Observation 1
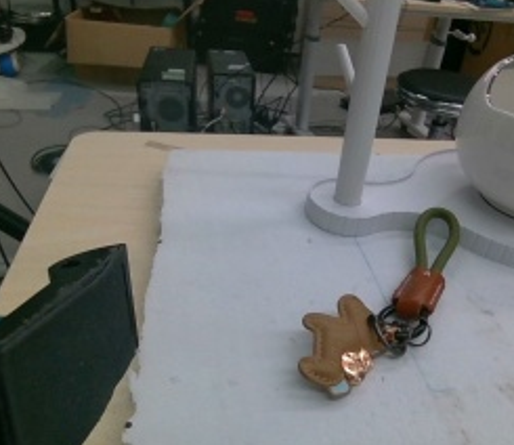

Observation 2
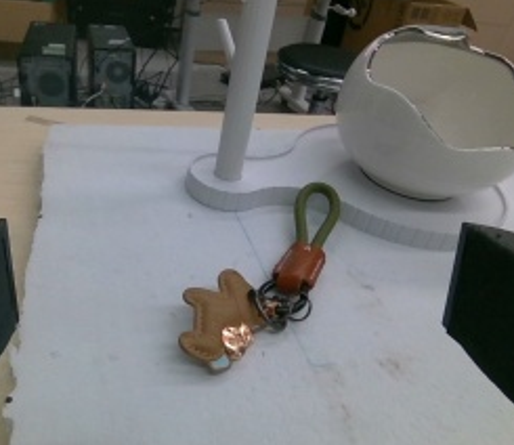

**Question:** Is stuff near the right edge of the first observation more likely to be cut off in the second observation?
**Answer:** no

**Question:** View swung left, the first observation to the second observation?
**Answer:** no

